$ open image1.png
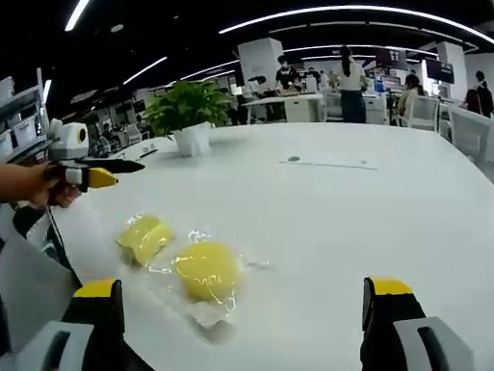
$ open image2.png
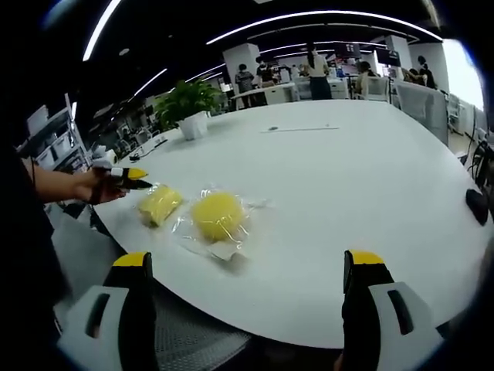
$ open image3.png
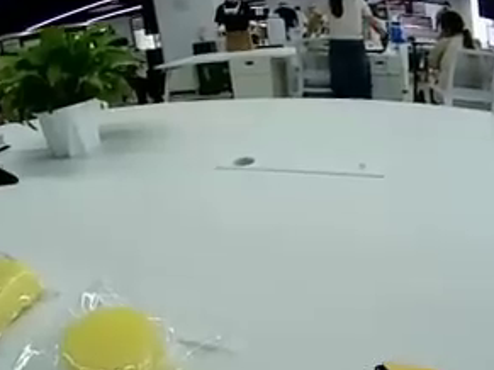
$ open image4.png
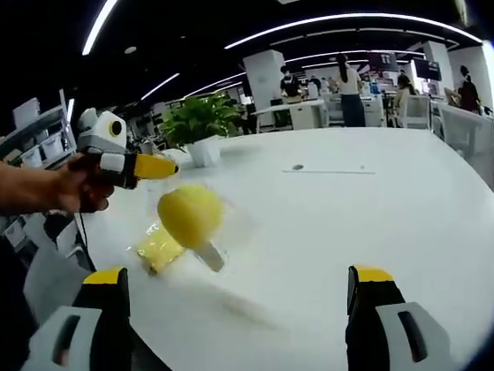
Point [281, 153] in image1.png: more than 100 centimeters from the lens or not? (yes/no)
no
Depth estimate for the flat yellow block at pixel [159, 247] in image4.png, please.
It's about 31.8 centimeters away.
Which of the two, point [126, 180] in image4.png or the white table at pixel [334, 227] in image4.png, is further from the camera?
The more distant is the white table at pixel [334, 227] in image4.png.
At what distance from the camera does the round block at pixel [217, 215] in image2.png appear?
The camera is 23.4 centimeters from the round block at pixel [217, 215] in image2.png.
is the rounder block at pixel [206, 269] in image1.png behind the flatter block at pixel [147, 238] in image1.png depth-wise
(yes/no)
no
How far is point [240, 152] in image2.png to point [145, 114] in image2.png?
About 608.9 centimeters, straight-line.
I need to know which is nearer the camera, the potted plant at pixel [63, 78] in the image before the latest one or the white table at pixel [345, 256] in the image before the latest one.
That would be the white table.
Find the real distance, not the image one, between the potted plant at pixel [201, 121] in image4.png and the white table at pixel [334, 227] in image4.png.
66.7 centimeters or so.
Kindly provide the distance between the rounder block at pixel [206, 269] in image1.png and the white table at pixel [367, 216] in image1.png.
It's about 28.2 centimeters.
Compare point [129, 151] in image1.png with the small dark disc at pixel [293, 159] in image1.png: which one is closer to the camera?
I'd say the small dark disc at pixel [293, 159] in image1.png.
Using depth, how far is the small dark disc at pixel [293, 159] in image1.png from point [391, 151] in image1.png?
Looks like 34.8 centimeters.
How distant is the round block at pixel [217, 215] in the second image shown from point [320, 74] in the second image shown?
I'd say 283.6 centimeters.
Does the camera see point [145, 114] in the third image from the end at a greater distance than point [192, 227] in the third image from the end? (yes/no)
yes
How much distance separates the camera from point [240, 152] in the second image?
49.7 centimeters, roughly.
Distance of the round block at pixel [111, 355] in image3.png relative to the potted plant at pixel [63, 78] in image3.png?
approx 68.7 centimeters
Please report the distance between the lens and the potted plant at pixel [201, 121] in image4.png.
75.3 centimeters.
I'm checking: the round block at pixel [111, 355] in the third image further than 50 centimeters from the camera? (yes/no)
no
